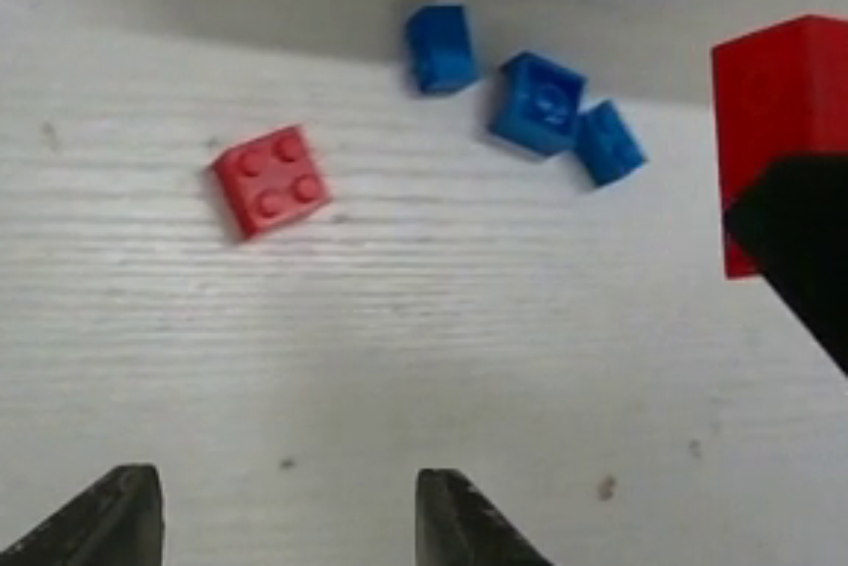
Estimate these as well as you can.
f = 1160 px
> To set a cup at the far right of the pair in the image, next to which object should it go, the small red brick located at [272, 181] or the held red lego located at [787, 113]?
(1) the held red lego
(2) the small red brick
(1) the held red lego
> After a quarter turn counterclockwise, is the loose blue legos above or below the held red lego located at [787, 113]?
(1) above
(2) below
(2) below
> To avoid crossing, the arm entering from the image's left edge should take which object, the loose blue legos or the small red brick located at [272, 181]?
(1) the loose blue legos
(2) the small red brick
(2) the small red brick
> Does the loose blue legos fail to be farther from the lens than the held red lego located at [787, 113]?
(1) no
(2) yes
(1) no
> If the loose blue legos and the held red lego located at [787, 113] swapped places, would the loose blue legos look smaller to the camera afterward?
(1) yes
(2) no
(2) no
